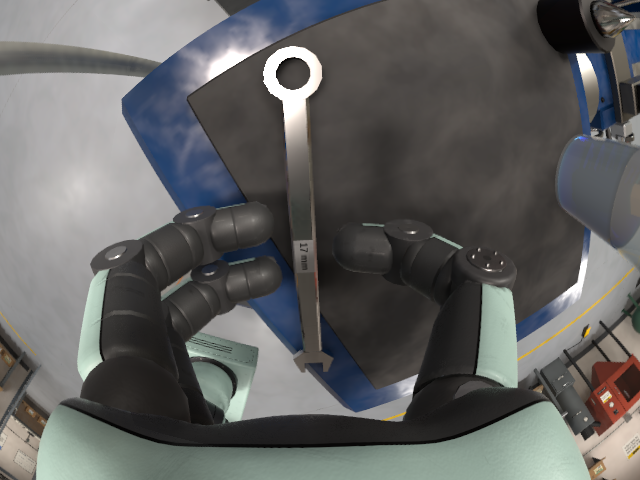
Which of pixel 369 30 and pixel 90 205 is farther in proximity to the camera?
pixel 90 205

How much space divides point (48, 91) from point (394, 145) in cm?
233.1

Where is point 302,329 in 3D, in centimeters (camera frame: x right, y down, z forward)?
(-1.4, 7.0, 20.6)

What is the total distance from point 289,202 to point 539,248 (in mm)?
217

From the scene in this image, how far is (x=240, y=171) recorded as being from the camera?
0.500 ft

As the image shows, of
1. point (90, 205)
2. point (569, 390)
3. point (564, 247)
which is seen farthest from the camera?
point (569, 390)

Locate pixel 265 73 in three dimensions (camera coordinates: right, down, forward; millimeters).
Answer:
(-28, -86, 122)

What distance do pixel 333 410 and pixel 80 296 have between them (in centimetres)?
280.3

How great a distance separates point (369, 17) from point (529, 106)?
124 millimetres

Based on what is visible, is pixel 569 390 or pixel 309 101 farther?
pixel 569 390

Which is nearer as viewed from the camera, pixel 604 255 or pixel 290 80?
pixel 290 80

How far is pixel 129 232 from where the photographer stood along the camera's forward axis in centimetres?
154.5

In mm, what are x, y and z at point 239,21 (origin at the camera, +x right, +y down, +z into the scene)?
(-45, -123, 115)

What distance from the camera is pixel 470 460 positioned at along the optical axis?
0.95 inches

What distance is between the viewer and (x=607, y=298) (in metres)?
2.27

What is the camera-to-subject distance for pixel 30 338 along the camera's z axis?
2134 mm

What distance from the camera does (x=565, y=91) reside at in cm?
12.7

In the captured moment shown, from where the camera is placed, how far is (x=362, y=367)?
23.8 centimetres

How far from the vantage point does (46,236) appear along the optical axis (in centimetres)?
150.2

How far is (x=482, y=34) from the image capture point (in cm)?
11.5

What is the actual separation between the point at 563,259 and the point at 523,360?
3.61 metres

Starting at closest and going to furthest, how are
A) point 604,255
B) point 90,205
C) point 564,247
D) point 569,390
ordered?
1. point 564,247
2. point 90,205
3. point 604,255
4. point 569,390

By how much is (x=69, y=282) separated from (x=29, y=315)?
1491mm
